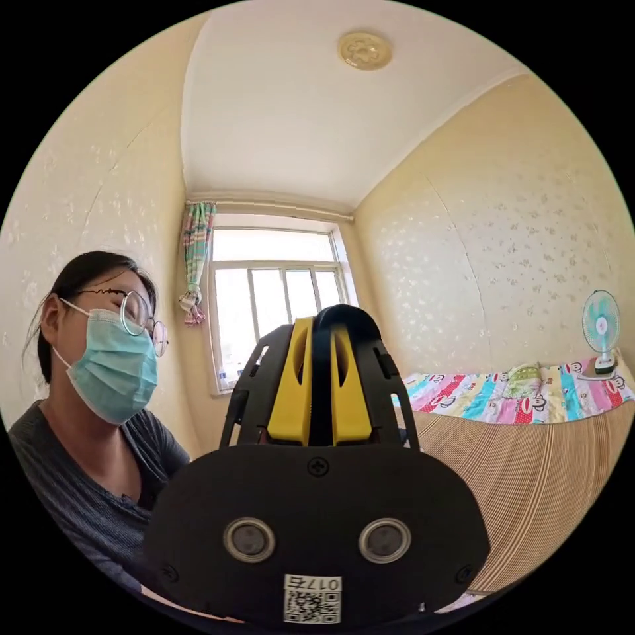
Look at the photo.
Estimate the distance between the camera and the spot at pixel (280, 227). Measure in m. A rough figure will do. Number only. 2.9
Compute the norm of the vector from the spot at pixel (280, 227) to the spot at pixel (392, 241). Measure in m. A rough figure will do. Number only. 1.9
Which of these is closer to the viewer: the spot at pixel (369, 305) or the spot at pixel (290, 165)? spot at pixel (290, 165)
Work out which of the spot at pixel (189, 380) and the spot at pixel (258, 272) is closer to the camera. spot at pixel (189, 380)
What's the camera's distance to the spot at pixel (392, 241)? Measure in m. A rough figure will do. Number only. 2.6
